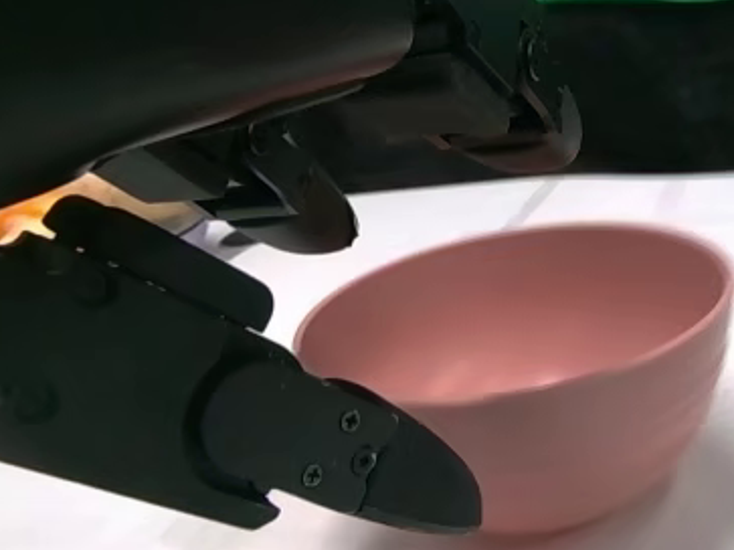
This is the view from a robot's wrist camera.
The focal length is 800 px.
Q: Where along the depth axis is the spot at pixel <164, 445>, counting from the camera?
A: Around 3.7 inches.
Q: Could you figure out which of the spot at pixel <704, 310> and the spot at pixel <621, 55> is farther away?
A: The spot at pixel <621, 55>.
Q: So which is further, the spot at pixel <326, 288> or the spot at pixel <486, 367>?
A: The spot at pixel <326, 288>.
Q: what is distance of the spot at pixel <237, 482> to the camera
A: Around 4.1 inches.
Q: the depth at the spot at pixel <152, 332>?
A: Around 3.6 inches.
